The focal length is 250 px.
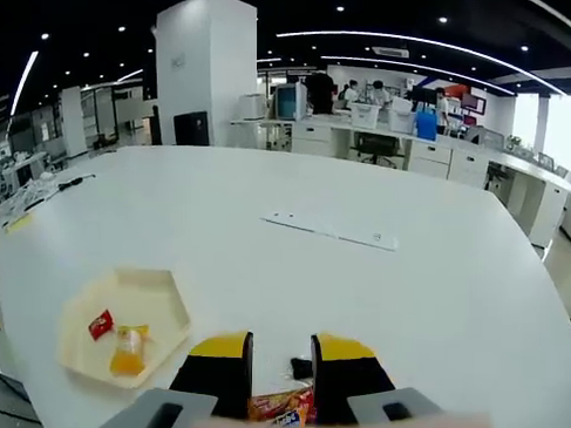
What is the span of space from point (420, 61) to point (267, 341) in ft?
25.143

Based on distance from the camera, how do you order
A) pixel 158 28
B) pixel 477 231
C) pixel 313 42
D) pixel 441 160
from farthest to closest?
pixel 313 42
pixel 158 28
pixel 441 160
pixel 477 231

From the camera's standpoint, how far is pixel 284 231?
50.5 centimetres

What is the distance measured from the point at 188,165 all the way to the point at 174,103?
253.6 centimetres

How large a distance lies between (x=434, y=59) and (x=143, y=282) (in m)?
7.556

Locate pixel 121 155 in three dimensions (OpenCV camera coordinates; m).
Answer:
(-1.089, -0.403, 1.360)

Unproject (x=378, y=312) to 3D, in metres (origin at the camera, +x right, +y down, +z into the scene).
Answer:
(0.130, 0.137, 0.311)

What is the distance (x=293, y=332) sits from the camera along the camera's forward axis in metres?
0.286

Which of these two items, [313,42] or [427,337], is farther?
[313,42]

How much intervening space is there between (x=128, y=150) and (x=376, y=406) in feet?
6.231

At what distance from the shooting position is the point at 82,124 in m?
5.121

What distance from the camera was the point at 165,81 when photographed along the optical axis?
9.079ft

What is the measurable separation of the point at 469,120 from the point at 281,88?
3998 mm

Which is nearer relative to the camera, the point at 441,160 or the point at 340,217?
the point at 340,217

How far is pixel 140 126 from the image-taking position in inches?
245.46

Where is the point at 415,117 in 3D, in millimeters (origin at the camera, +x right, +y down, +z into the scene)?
(1245, -933, 2020)

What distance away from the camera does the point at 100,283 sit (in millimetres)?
301

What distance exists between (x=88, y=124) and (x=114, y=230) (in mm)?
7779

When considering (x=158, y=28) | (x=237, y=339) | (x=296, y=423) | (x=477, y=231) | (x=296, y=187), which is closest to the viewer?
(x=237, y=339)

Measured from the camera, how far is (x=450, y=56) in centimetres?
429.3

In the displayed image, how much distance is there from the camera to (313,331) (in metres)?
0.287

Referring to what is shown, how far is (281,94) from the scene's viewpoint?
2402 mm

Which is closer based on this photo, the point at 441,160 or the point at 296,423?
the point at 296,423
